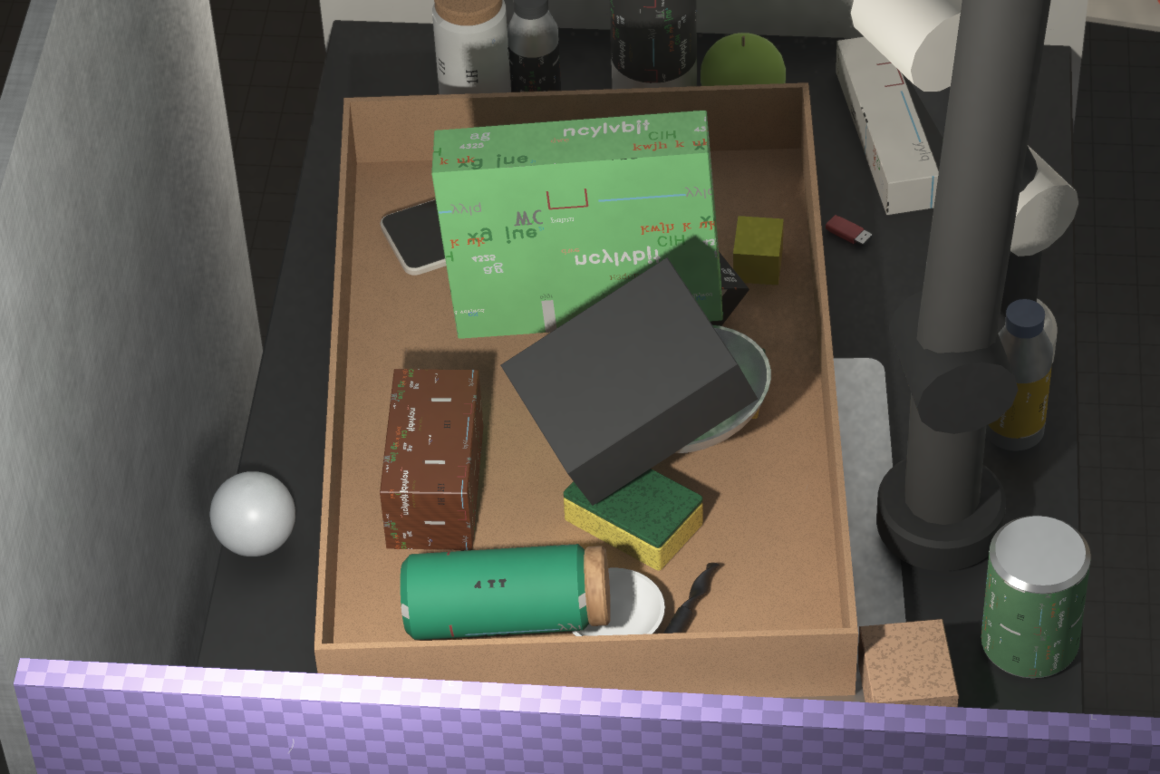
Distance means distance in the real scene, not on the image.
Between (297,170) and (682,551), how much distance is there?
176.9 cm

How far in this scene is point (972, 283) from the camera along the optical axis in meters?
2.285

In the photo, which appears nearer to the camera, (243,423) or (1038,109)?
(1038,109)

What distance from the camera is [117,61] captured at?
2.626m

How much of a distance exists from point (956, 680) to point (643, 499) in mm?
281

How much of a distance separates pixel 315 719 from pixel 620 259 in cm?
69.6

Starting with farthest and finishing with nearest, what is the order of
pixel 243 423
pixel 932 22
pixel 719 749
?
pixel 243 423 > pixel 932 22 > pixel 719 749

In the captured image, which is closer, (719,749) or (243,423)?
(719,749)

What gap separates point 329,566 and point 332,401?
0.151 meters

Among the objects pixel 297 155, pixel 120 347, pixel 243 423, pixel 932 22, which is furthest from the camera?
pixel 297 155

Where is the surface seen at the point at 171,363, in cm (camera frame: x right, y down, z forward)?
(-36.7, -2.1, 288.7)

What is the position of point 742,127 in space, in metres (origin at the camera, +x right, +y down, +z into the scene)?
(0.141, -0.226, 2.796)

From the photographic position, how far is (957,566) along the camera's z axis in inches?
97.89

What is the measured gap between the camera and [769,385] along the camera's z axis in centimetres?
262.7

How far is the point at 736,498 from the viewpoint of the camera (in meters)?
2.547

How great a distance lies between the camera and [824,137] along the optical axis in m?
2.830

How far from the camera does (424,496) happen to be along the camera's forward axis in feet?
8.113

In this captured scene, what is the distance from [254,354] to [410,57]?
1.592 ft

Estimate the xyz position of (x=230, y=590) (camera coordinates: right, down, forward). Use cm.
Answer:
(-27.2, 15.8, 250.5)

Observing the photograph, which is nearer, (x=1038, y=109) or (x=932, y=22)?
(x=932, y=22)

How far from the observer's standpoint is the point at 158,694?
1.951 metres

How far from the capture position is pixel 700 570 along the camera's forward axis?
2498mm

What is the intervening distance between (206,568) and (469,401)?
637 mm
